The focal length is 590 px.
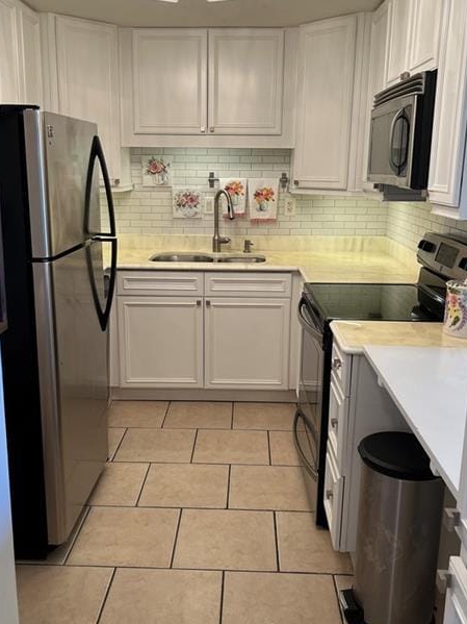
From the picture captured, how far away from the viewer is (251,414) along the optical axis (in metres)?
3.69

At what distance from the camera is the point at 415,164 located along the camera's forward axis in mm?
2297

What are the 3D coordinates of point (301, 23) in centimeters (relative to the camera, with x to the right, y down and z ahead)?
(40, -171, 346)

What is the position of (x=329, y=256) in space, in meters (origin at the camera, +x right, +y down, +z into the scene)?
(0.64, -0.37, 3.96)

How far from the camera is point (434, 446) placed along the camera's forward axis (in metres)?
1.34

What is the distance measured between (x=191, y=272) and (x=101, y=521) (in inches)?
61.5

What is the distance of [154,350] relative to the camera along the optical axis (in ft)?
12.1

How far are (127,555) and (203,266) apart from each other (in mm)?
1781

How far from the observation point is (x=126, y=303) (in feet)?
11.9

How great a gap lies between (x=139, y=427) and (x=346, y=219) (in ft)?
6.50

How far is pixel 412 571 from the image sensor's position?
1.90 meters

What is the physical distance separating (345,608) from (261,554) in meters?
0.43

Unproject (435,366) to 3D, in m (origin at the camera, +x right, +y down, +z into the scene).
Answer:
(0.64, 0.17, 1.88)

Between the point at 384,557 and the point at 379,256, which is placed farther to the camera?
the point at 379,256

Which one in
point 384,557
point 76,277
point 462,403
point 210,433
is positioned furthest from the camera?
point 210,433

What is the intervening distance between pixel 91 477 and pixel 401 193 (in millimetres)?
1955

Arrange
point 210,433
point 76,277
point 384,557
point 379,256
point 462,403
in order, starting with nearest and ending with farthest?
point 462,403
point 384,557
point 76,277
point 210,433
point 379,256

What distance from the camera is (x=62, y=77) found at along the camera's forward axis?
3.41 metres

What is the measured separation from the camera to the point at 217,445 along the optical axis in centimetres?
327

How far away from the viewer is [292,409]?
377 centimetres

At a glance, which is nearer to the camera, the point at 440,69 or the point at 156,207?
the point at 440,69

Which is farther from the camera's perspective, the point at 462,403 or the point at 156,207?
the point at 156,207

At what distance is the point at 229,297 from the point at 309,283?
67 centimetres
